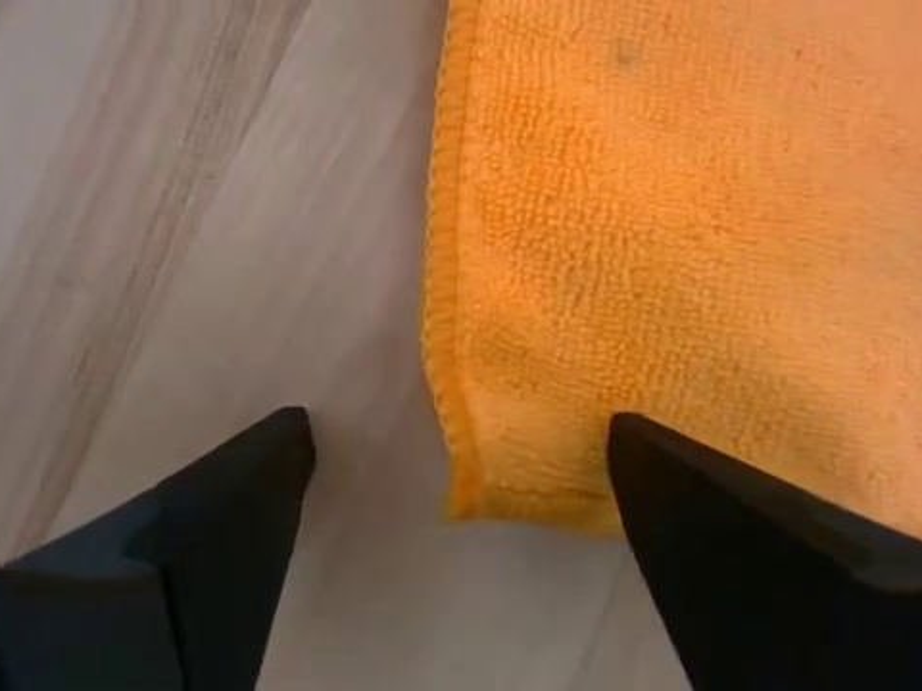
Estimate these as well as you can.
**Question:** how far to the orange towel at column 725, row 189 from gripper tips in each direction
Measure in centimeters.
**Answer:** Right 4.7cm, then up 4.3cm, then forward 1.9cm.

